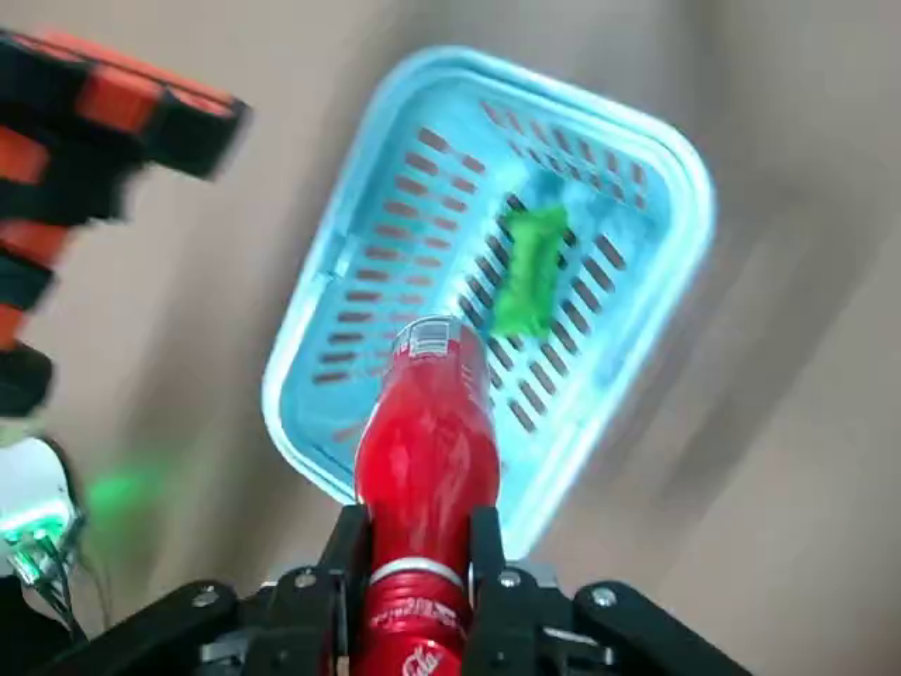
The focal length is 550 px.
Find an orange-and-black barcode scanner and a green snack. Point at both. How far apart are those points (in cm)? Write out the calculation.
Orange-and-black barcode scanner: at (89, 113), depth ~ 20.7 cm
Green snack: at (524, 303), depth ~ 48.6 cm
Offset across the image ~ 21.0 cm
Depth offset = 48.6 - 20.7 = 27.9 cm
Straight-line distance = sqrt(offset across the image**2 + depth offset**2) = sqrt(21.0**2 + 27.9**2) = 34.9 cm
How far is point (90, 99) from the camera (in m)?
0.20
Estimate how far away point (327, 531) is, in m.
0.64
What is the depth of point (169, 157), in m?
0.23
